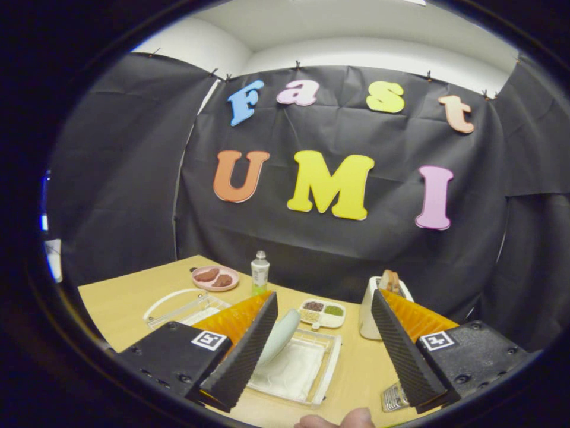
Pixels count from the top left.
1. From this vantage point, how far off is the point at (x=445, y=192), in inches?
approx. 23.3 inches
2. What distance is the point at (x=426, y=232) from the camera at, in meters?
approx. 0.627 meters
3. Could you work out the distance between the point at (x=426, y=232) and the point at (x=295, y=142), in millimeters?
approx. 729 millimeters
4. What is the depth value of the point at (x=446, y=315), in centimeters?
approx. 54.4 centimeters
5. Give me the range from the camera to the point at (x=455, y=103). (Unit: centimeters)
approx. 51.8 centimeters
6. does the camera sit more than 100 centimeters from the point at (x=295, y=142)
no
